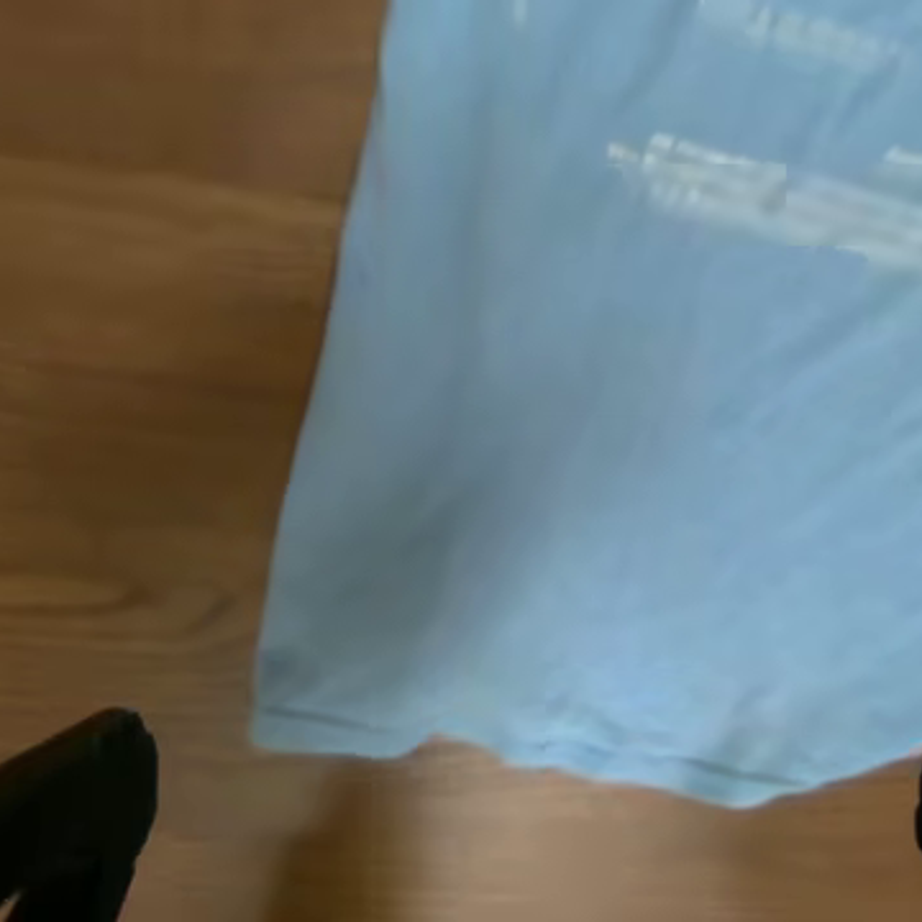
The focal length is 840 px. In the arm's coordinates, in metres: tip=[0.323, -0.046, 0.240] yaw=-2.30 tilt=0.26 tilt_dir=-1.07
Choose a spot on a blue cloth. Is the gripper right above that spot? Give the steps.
Blue cloth: pixel (828, 457)
Where the gripper would land: (486, 418)
Error right in the picture ≈ 0.144 m
Error up in the picture ≈ -0.017 m
Picture right, in the arm's axes = (cos(yaw), sin(yaw)) = (cos(-2.30), sin(-2.30)) = (-0.666, -0.746)
Picture up, in the arm's axes = (-sin(yaw), cos(yaw)) = (0.746, -0.666)
Move = error right * picture right + error up * picture up = 0.144 * (-0.666, -0.746) + (-0.017) * (0.746, -0.666) = (-0.109, -0.096) m
Target = tip + move = (0.323, -0.046) + (-0.109, -0.096) = (0.214, -0.142) m
Length of the move = sqrt((-0.109)^2 + (-0.096)^2) = 0.145 m
Lined up (within 0.02 m)? 0.145 >= 0.02, so no
